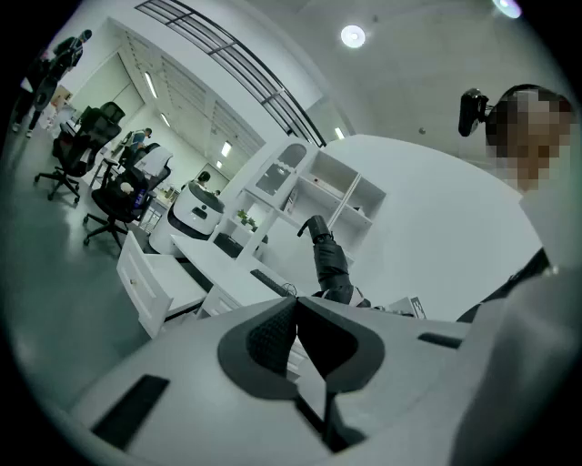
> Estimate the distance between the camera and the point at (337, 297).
0.17 m
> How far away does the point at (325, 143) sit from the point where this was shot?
3.02 m
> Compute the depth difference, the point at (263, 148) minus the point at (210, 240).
1.20 m
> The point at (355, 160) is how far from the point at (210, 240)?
2.36 m
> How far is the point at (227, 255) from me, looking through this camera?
0.96 m
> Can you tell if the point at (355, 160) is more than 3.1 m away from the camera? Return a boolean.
False
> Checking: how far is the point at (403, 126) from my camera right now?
2.21 m
